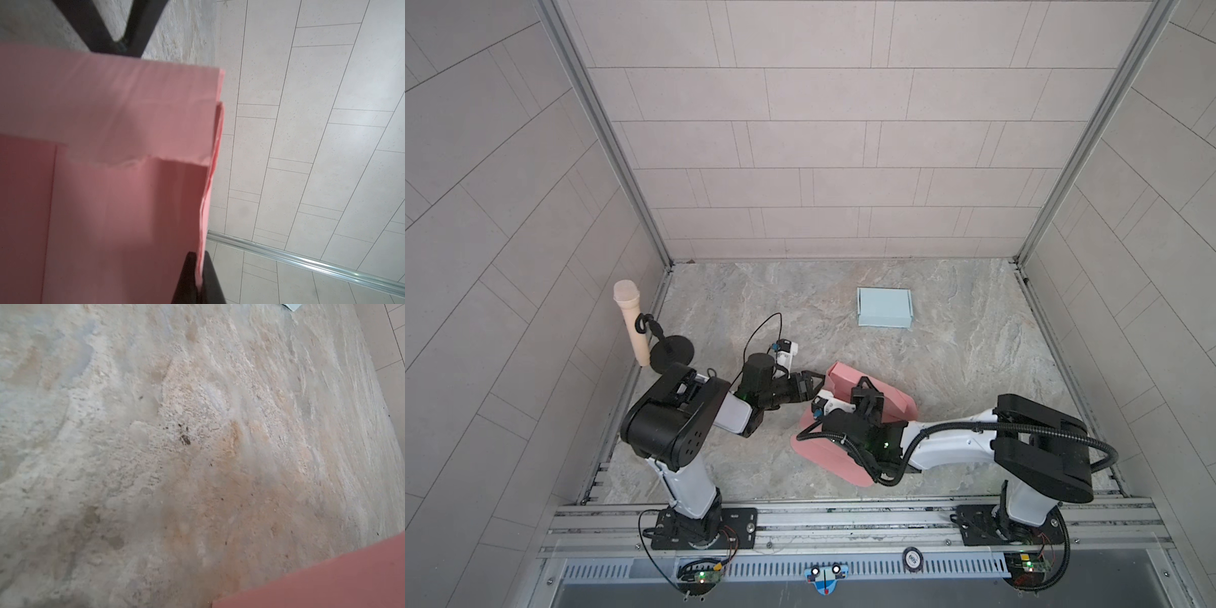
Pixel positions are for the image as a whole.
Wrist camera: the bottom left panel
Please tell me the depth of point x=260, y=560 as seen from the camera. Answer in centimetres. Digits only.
17.4
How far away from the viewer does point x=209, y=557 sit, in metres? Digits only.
0.147
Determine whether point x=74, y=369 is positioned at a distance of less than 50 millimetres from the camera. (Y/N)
N
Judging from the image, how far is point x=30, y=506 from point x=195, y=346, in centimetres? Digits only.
12.4
